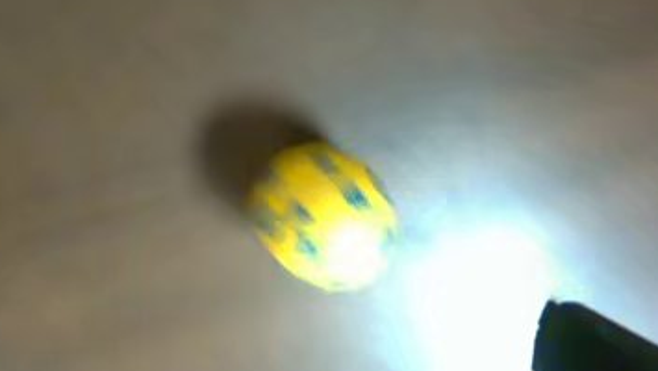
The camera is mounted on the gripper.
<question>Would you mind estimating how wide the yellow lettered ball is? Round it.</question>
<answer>Approx. 3 inches.</answer>
